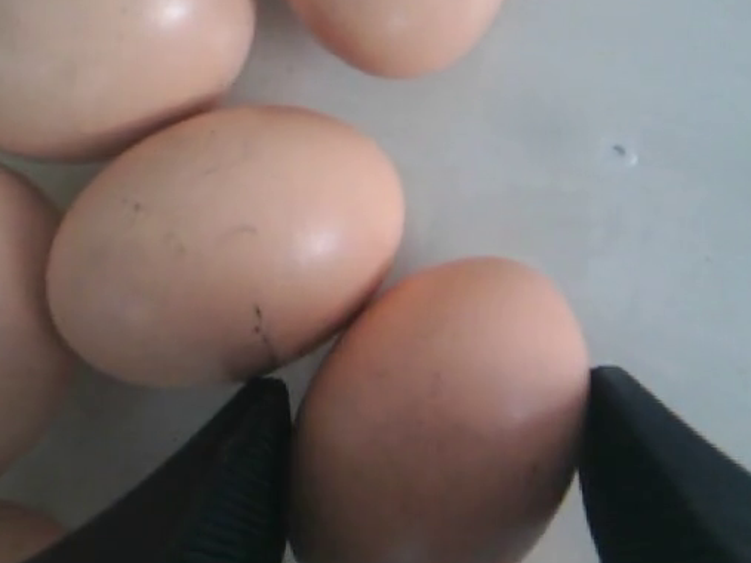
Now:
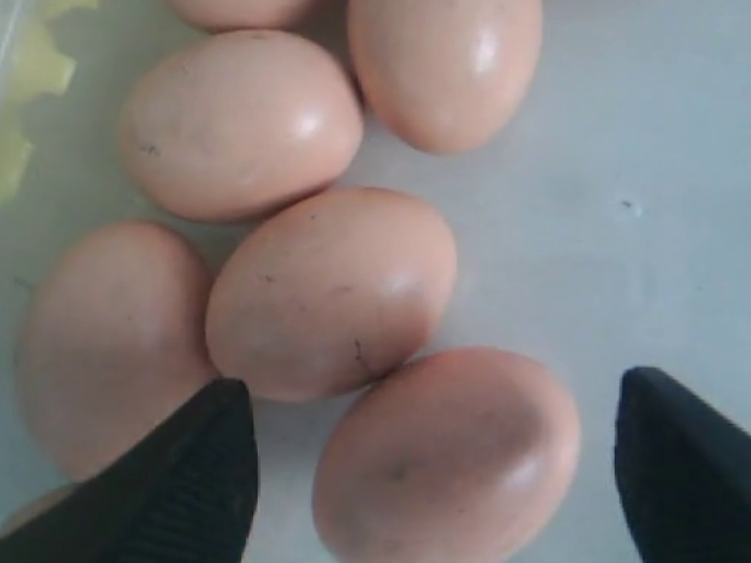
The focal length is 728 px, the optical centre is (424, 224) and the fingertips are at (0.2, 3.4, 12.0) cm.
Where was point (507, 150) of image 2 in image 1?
[471, 74]
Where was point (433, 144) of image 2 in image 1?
[378, 62]
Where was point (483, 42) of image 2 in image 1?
out of view
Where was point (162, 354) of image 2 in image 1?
out of view
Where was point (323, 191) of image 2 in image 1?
[208, 110]
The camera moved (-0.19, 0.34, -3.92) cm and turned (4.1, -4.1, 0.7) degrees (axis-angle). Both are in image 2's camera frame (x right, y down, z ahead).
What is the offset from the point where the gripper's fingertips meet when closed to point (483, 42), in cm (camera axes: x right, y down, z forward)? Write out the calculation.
Match in image 1: out of view, so can't triangulate
Depth by eye ≈ 14.7 cm
Right of the camera = (x - centre x) * depth / focal length = (483 - 424) * 14.7 / 728 = 1.2 cm
Down from the camera = (y - centre y) * depth / focal length = (42 - 224) * 14.7 / 728 = -3.7 cm
Offset = (right, down, depth) - fingertips = (1.2, -3.7, 14.7) - (0.2, 3.4, 12.0) = (1.0, -7.1, 2.7) cm
Between the fingers? no
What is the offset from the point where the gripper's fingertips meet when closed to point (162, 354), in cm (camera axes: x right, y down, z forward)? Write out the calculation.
Match in image 1: out of view, so can't triangulate
Depth by eye ≈ 15.9 cm
Right of the camera = (x - centre x) * depth / focal length = (162 - 424) * 15.9 / 728 = -5.7 cm
Down from the camera = (y - centre y) * depth / focal length = (354 - 224) * 15.9 / 728 = 2.8 cm
Offset = (right, down, depth) - fingertips = (-5.7, 2.8, 15.9) - (0.2, 3.4, 12.0) = (-5.9, -0.6, 3.9) cm
Between the fingers? no
